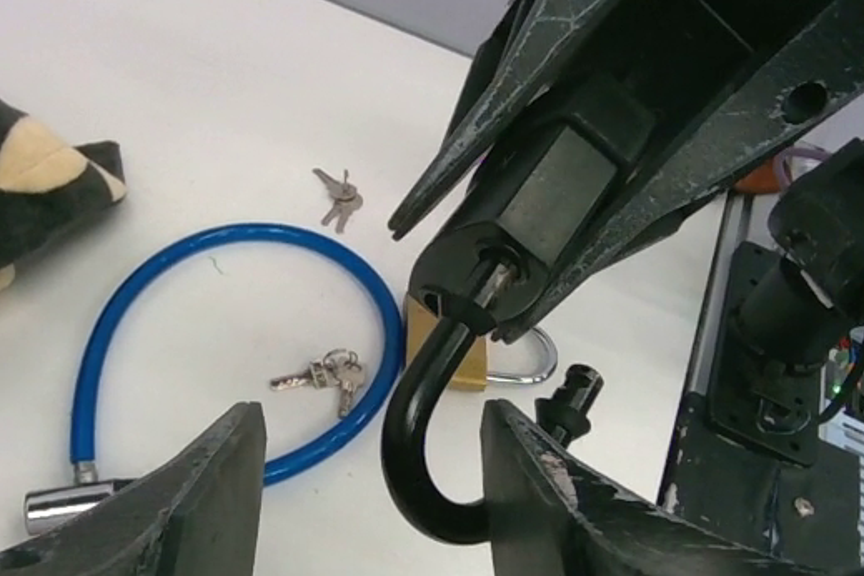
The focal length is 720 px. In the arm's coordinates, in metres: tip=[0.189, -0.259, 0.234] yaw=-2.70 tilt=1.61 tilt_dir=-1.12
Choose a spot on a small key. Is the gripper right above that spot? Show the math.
Small key: at (350, 372)
Spot straight below the gripper: (374, 415)
Offset right in the picture ≈ 0.012 m (as if seen from straight overhead; perspective puts the point's pixel left of the landing spot)
Offset up in the picture ≈ 0.180 m
Picture right, in the arm's axes = (cos(yaw), sin(yaw)) = (cos(-2.70), sin(-2.70)) = (-0.904, -0.427)
Picture up, in the arm's axes = (-sin(yaw), cos(yaw)) = (0.427, -0.904)
Move = offset right * picture right + offset up * picture up = 0.012 * (-0.904, -0.427) + 0.180 * (0.427, -0.904) = (0.066, -0.168) m
Target = tip + move = (0.189, -0.259) + (0.066, -0.168) = (0.255, -0.427) m
Length of the move = sqrt(0.066^2 + (-0.168)^2) = 0.180 m
Lined up (within 0.02 m)? 0.180 >= 0.02, so no
